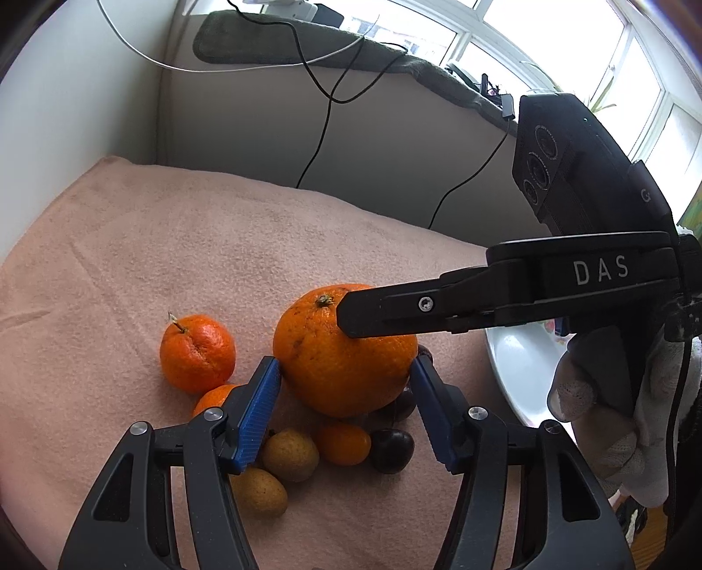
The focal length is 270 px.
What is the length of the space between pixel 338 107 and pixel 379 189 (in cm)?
15.0

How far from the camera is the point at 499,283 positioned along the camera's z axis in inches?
2.37

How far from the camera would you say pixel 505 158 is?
1.215ft

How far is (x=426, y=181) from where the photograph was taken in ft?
1.33

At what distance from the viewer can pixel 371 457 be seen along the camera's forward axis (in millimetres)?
120

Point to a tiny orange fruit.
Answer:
[344,443]

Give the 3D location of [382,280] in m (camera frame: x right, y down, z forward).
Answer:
(0.031, -0.009, 0.225)

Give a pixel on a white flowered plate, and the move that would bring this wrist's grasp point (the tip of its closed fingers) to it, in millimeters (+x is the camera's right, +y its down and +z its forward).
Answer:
(522, 372), offset (171, 44, 81)

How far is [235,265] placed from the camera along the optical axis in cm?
18.2

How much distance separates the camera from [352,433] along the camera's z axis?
0.12m

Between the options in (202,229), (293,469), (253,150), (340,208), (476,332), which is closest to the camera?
(293,469)

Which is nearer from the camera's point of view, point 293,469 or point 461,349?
point 293,469

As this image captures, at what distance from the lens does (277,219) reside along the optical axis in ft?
0.74

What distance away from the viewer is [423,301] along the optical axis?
0.285 ft

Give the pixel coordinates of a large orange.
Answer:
[346, 364]

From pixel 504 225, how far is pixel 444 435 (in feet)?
1.76

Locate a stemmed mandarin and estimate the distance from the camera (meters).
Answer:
(197,350), 0.108 meters

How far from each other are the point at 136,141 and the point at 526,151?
0.45 meters

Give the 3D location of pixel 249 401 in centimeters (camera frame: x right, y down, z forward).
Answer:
(-3.2, 3.7, 8.2)

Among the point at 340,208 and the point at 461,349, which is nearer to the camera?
the point at 461,349

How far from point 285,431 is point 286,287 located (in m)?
0.10

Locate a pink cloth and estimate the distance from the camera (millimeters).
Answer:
(175, 241), 173 millimeters
